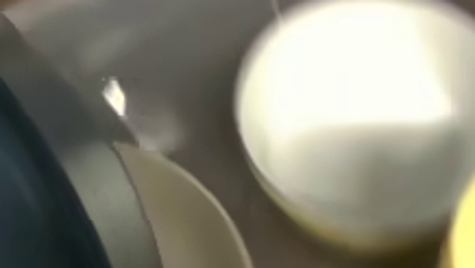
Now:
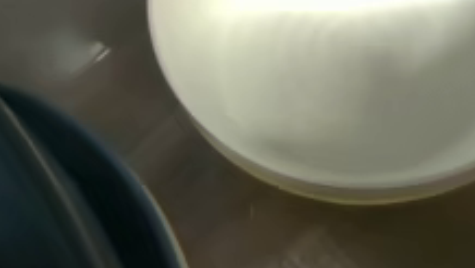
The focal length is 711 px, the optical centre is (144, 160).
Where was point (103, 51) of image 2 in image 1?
[190, 131]
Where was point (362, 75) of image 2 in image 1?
[367, 164]
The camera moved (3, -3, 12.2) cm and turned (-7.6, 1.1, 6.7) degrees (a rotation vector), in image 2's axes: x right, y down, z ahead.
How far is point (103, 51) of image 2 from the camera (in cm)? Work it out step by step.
In image 1: (190, 131)
Lens distortion: small
Without the rotation = (190, 131) rotated by (7.6, -1.1, -6.7) degrees = (168, 31)
Shift in x = 168 − 103 = 65 px
Pixels from centre = 168 − 144 = 24 px
Depth = (focal length × move right − pixels from centre × move ahead) / shift = (711 × 3 − 24 × 12.2) / 65 = (2133 − 292.8) / 65 = 1840.2 / 65 = 28.3 cm
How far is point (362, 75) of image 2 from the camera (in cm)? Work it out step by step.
In image 1: (367, 164)
Lens distortion: small
Without the rotation = (367, 164) rotated by (7.6, -1.1, -6.7) degrees = (348, 44)
Shift in y = 44 − 75 = -31 px
Pixels from centre = 44 − 160 = -116 px
Depth = (focal length × move down − pixels from centre × move ahead) / shift = (711 × (-3) − (-116) × 12.2) / (-31) = (-2133 − (-1415.2)) / (-31) = -717.8 / (-31) = 23.2 cm
